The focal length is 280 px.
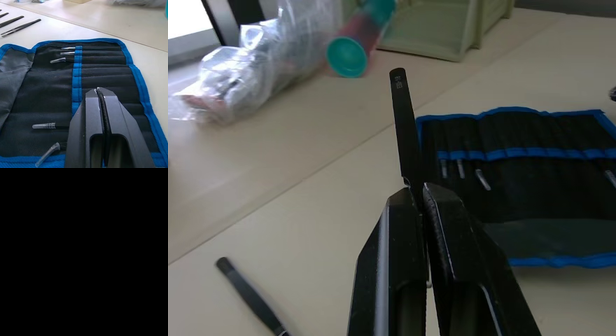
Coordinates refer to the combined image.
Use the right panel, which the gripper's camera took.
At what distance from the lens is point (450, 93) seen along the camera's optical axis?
36.9 cm

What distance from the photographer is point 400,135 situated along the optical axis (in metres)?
0.119

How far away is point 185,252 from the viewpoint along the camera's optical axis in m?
0.213

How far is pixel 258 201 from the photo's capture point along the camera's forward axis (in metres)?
0.249

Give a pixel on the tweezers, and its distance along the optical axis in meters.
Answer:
(404,126), 0.121 meters

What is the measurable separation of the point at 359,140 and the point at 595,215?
22.6 cm

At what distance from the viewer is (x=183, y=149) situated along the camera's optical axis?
0.317 m

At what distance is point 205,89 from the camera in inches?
13.28

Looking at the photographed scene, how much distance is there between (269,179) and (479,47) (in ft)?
1.336

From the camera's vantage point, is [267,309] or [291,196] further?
[291,196]

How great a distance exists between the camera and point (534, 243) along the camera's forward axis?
195 mm

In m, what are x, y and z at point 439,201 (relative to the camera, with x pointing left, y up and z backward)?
(-0.013, -0.009, -0.077)

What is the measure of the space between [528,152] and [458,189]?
84 millimetres

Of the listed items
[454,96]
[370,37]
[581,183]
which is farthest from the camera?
[370,37]

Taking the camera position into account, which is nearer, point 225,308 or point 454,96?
point 225,308

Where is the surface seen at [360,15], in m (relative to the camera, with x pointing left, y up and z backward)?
(0.057, 0.264, -0.475)

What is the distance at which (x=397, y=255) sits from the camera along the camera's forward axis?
0.201 ft
